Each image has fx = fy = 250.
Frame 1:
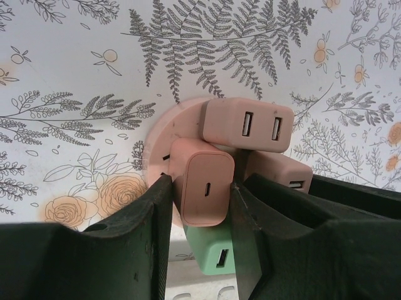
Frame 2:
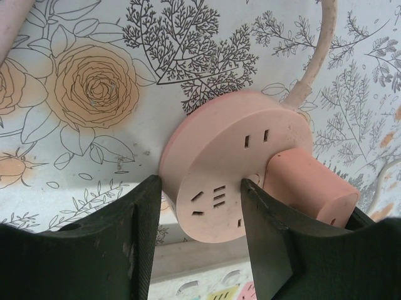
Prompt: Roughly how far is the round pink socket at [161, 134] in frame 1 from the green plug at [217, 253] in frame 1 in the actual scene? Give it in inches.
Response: 3.3 in or so.

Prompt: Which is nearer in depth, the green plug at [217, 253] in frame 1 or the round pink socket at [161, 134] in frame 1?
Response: It's the green plug.

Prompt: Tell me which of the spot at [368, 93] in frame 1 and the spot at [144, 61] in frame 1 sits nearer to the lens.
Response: It looks like the spot at [144, 61] in frame 1 is nearer.

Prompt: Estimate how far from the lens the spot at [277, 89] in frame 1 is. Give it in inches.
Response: Depth: 8.5 in.

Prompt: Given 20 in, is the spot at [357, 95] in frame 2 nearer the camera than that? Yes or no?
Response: Yes

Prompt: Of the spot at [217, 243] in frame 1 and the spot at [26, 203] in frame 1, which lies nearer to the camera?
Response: The spot at [217, 243] in frame 1.

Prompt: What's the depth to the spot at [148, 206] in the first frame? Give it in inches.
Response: 3.8 in, roughly.

